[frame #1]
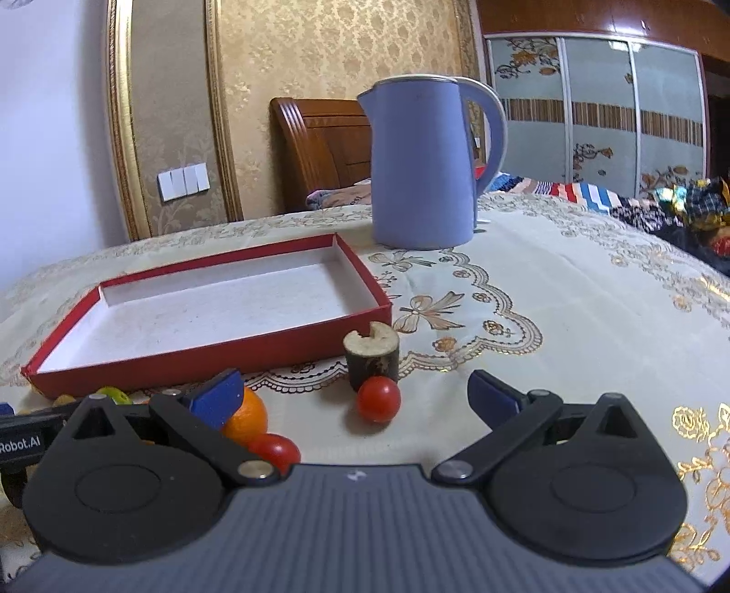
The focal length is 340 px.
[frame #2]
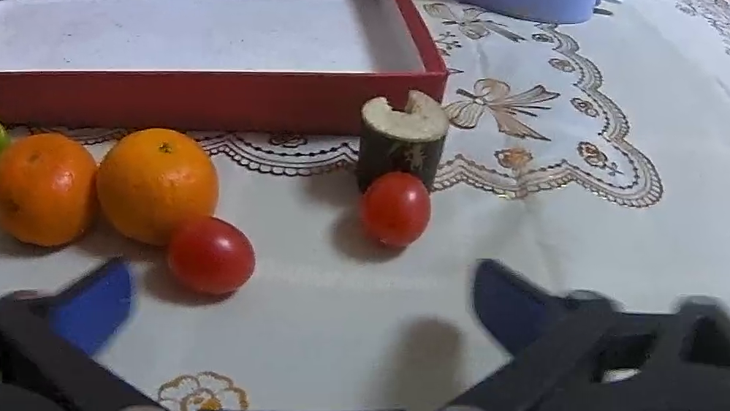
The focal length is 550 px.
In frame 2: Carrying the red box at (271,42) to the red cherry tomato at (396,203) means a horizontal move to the right in the frame.
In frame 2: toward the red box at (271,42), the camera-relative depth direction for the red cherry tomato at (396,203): farther
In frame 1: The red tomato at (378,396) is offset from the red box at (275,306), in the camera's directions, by 3.5 inches right, 1.7 inches down and 5.6 inches back.
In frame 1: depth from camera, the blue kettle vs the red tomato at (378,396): farther
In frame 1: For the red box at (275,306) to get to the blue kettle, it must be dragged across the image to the right.
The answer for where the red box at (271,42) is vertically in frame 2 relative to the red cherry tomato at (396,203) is up.
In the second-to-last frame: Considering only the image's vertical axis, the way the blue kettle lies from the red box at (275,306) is up.
